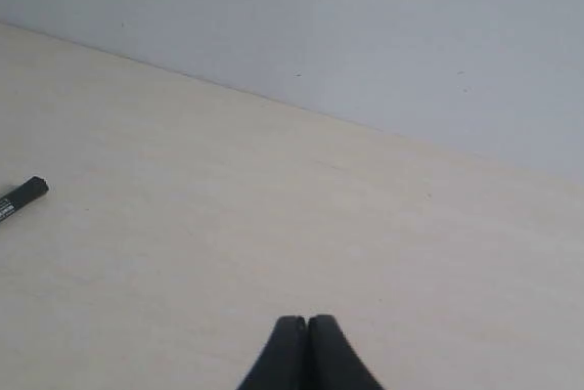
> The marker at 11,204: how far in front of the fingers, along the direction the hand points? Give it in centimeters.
25.5 cm
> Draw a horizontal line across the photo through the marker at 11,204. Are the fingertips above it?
no
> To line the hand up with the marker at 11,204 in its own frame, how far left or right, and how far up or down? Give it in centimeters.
21.1 cm left, 5.1 cm down
